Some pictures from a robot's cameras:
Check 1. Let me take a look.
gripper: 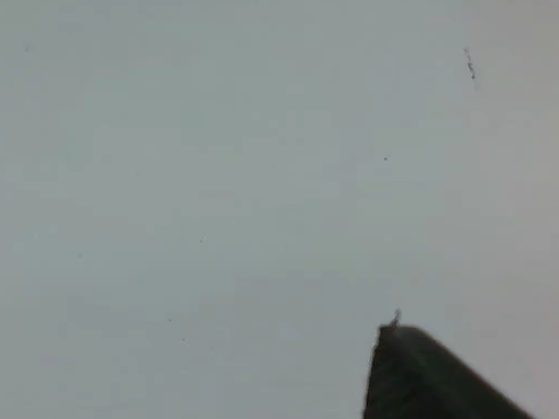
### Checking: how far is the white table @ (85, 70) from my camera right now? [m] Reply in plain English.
It's roughly 0.376 meters from the lens.

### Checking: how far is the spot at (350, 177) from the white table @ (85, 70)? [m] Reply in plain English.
Looks like 0.115 meters.

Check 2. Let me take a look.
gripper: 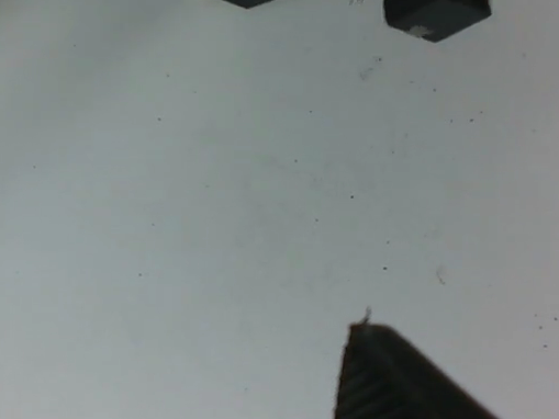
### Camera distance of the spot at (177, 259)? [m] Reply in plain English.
0.365 meters, roughly.

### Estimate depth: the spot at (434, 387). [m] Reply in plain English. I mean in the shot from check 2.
0.103 meters.

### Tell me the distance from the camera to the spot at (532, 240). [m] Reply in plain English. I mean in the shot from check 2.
The spot at (532, 240) sits about 0.381 meters away.

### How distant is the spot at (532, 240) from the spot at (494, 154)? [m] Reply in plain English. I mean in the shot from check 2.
About 0.035 meters, straight-line.

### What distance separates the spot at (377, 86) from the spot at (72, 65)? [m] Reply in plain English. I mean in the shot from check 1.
Around 0.117 meters, point to point.

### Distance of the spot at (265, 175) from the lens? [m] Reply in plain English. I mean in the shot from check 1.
0.335 meters.

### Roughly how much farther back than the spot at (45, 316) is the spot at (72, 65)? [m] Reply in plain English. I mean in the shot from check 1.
By about 0.082 meters.

